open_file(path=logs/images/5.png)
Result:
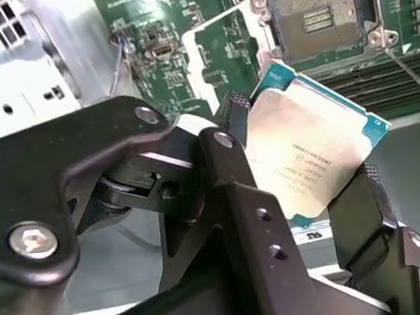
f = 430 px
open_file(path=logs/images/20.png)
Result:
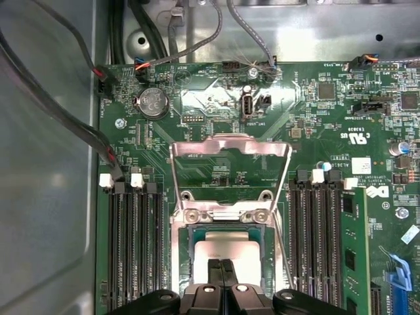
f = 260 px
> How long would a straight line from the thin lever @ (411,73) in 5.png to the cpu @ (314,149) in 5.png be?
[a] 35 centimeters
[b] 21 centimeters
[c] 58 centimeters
b
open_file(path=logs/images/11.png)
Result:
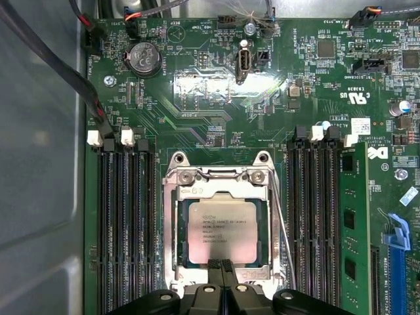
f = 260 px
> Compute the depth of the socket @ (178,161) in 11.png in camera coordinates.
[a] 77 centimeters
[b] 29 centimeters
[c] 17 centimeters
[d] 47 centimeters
c
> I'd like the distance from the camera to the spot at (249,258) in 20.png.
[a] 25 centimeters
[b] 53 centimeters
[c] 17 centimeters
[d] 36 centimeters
c
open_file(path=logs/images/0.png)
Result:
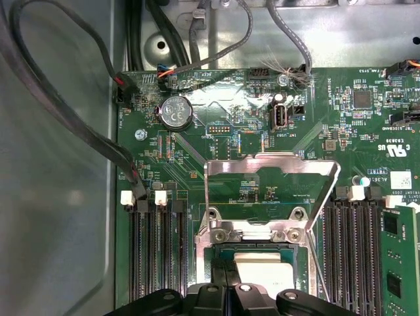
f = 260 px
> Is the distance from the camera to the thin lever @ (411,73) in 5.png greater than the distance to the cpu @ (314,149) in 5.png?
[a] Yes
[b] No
a
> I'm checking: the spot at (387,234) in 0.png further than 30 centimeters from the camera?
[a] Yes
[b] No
b
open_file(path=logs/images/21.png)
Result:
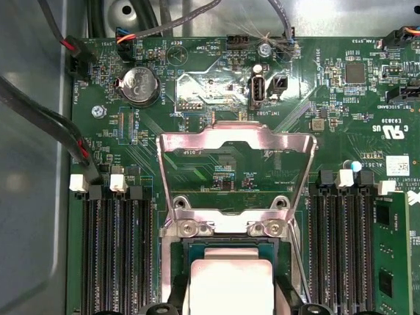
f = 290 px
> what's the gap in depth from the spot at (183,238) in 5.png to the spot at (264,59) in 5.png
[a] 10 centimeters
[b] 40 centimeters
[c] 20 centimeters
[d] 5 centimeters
c
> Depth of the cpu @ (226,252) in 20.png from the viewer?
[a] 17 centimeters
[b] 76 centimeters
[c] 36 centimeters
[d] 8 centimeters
a
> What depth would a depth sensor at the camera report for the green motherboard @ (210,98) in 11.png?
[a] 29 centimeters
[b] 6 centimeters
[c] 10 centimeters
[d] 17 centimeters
d
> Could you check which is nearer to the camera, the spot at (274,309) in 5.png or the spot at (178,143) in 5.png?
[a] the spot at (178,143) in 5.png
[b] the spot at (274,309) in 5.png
b
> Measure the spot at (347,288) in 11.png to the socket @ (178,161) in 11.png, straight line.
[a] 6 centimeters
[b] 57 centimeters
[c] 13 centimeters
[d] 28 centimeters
c
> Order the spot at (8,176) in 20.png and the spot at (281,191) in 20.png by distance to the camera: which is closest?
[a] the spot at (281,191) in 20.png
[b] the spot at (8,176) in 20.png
b
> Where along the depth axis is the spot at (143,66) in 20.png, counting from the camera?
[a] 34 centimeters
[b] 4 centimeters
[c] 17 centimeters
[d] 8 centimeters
c
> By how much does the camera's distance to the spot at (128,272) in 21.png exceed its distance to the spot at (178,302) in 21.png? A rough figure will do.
4 centimeters
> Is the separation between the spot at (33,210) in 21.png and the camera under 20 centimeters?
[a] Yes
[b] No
a
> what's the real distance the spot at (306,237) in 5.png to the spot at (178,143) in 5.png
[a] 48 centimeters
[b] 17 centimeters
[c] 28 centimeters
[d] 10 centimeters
b
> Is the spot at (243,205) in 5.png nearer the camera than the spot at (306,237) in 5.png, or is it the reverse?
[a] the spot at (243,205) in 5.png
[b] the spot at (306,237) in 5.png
a
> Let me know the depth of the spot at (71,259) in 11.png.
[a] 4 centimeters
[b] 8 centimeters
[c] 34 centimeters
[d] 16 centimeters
d
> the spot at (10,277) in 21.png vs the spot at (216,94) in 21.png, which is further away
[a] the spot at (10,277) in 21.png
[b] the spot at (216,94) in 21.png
b
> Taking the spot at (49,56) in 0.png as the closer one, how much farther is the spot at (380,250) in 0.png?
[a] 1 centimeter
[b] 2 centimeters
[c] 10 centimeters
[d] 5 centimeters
d
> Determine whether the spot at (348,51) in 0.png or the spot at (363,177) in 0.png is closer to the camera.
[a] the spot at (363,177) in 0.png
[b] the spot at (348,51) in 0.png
a
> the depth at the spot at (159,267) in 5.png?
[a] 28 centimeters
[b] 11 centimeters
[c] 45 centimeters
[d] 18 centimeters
a
